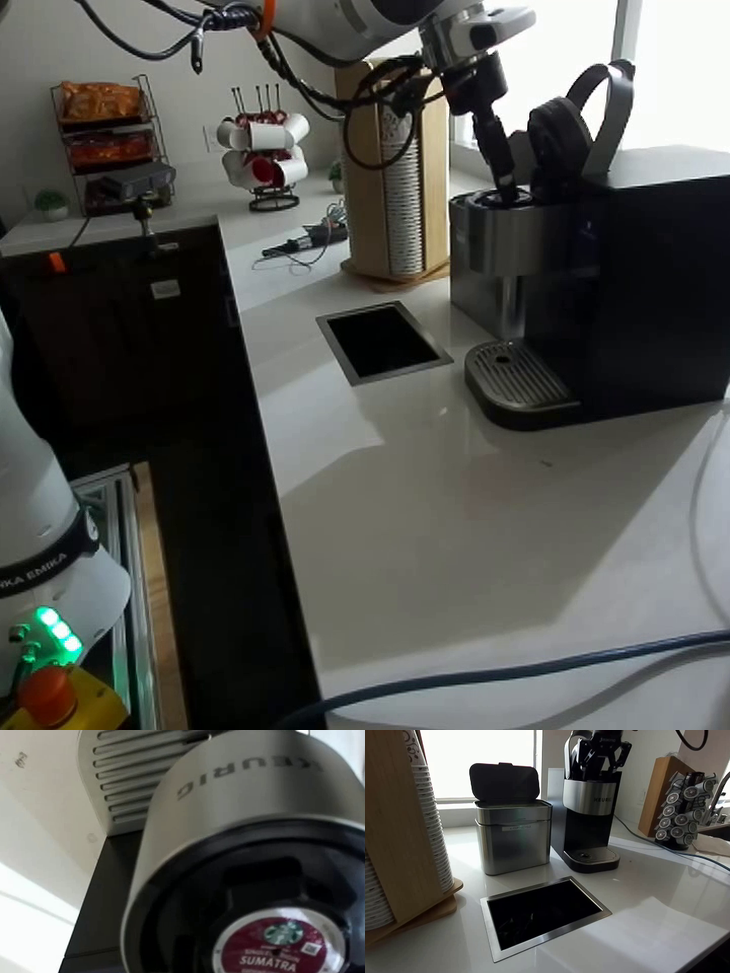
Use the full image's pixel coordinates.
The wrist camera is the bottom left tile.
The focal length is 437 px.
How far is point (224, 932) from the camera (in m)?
0.160
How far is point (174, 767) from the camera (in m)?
0.207
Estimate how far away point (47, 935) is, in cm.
56.0
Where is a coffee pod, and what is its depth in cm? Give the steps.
Location: (273, 966)
Edges: (212, 965), (345, 943)
Apparent span = √((345 - 212)² + (965 - 943)²) = 135 px
True span ≈ 5.1 cm
Depth = focal length · true span / apparent span = 437 · 5.1 / 135 = 16.5 cm
